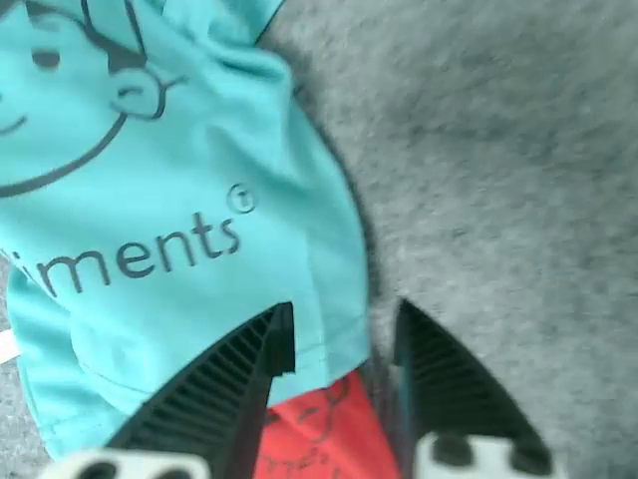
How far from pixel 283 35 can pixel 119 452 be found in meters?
0.196

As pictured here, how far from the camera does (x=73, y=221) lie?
5.87 inches

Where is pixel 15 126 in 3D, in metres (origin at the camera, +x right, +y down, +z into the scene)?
(-0.104, -0.040, 0.155)

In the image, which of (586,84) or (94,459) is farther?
(586,84)

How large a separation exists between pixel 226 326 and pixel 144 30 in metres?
0.126

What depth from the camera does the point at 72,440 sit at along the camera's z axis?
0.616 ft

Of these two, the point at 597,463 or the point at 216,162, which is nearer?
the point at 216,162

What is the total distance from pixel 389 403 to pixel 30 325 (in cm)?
17.6

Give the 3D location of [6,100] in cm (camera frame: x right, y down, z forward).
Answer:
(-11.0, -5.0, 15.9)

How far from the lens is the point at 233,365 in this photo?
0.337 ft

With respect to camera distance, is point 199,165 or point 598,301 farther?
point 598,301

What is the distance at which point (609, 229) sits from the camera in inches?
8.35

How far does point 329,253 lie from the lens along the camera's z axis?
7.51 inches

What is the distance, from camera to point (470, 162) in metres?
0.214

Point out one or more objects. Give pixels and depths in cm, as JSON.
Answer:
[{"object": "teal shirt", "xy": [170, 200], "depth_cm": 16.1}, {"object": "red shirt", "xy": [314, 439], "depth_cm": 18.6}]

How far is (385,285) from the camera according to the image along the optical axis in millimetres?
230

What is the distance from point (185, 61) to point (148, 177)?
0.056 metres

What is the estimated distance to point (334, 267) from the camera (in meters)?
0.191
